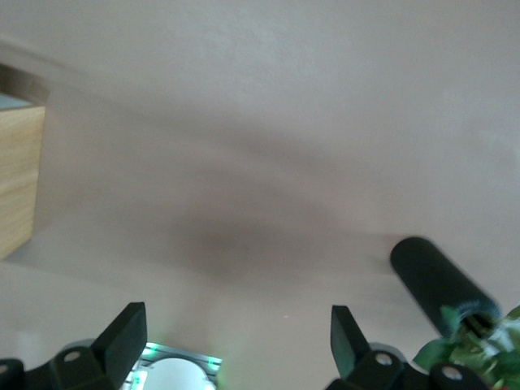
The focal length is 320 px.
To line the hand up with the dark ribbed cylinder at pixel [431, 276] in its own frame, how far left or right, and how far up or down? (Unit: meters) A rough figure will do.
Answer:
Right: 0.29 meters, down: 0.11 meters
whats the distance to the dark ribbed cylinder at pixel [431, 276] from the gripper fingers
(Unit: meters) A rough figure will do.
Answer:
Around 0.45 meters
